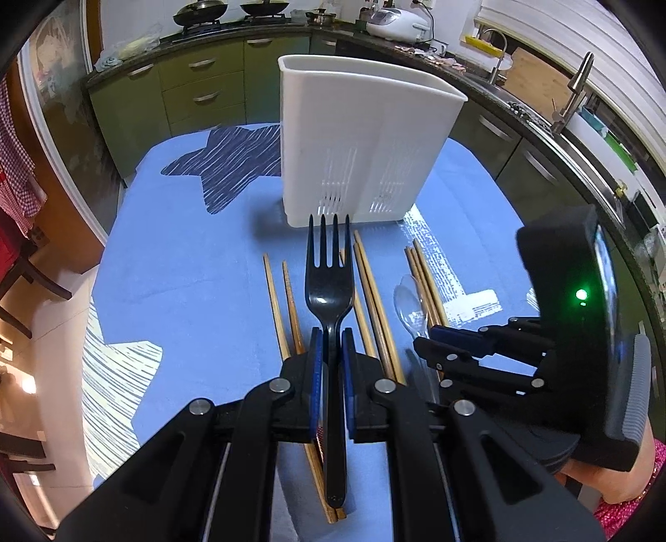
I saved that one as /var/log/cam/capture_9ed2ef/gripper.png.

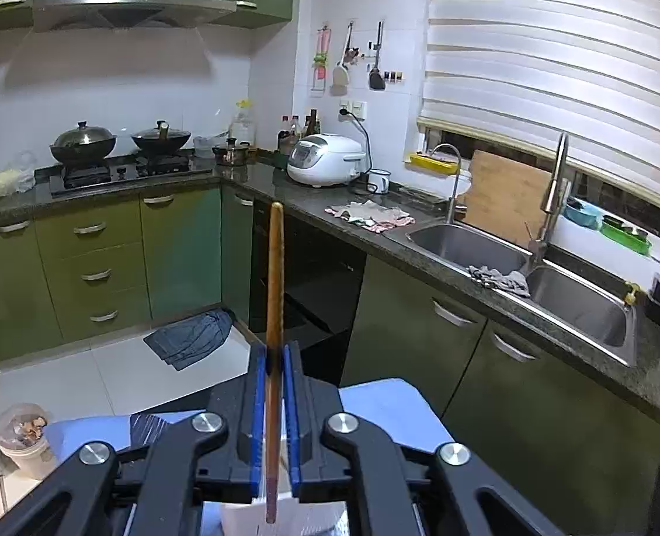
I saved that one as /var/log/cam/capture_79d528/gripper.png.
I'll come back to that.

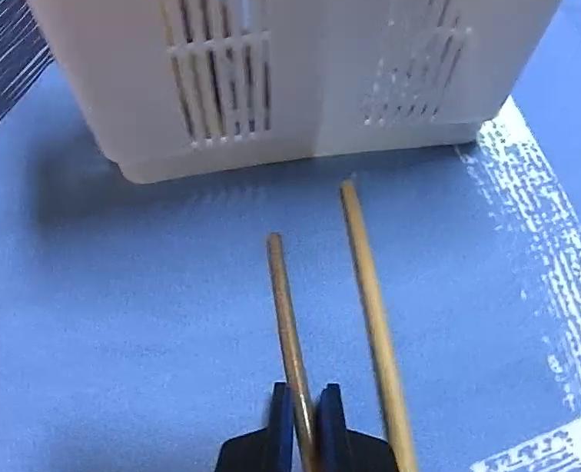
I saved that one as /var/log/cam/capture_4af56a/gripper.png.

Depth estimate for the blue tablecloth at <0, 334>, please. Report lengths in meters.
0.132 meters
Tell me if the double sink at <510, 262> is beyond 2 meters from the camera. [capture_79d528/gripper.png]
no
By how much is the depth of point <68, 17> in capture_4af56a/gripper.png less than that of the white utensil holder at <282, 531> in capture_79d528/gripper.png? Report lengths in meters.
0.217 meters
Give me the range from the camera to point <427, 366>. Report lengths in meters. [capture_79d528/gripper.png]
0.959 meters
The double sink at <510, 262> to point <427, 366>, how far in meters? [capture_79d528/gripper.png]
0.417 meters
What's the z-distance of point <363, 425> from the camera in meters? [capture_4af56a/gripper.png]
0.123 meters
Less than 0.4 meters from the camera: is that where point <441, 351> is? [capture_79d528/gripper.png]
no
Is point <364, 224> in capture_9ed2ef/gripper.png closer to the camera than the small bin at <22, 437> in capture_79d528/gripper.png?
yes
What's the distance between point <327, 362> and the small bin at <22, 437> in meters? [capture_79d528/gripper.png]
1.163 meters
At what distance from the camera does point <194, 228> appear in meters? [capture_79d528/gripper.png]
1.584 meters
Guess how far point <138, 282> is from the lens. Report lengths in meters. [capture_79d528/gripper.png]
1.490 meters
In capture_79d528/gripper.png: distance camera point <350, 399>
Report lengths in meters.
0.573 meters
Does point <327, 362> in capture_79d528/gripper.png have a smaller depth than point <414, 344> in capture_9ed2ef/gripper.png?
no
